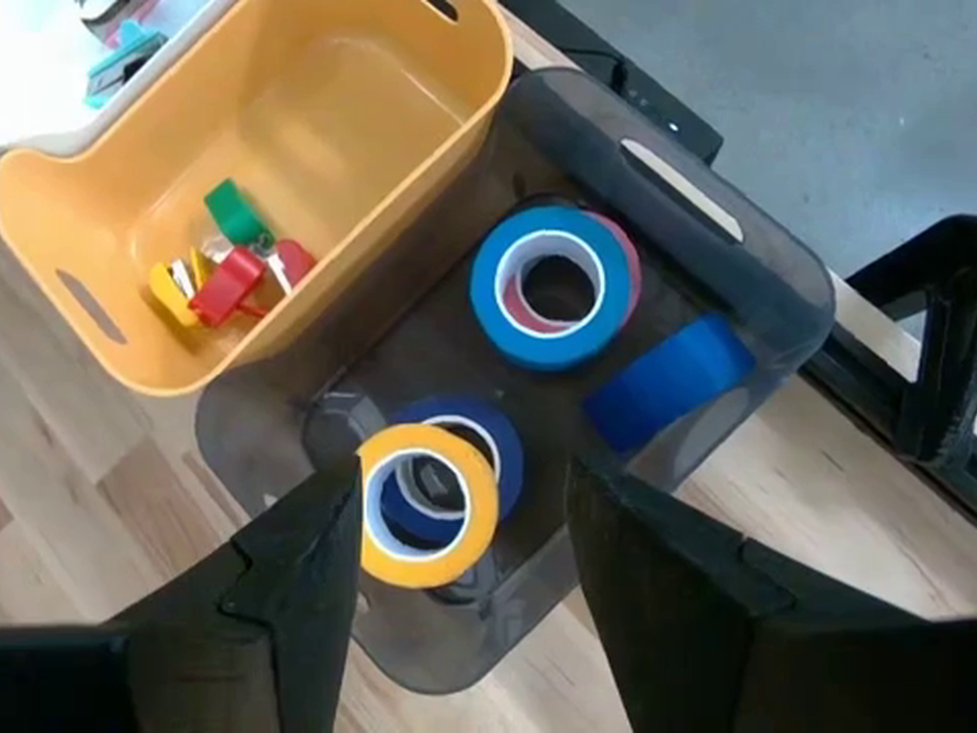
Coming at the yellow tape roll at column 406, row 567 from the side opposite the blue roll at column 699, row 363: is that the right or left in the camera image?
left

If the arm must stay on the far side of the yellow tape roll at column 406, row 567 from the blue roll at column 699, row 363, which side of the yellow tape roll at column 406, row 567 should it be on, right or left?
left

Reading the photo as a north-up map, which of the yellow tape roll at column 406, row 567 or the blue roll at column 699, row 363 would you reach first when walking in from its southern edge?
the yellow tape roll

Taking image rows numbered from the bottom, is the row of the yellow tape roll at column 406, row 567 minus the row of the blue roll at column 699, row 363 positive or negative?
negative

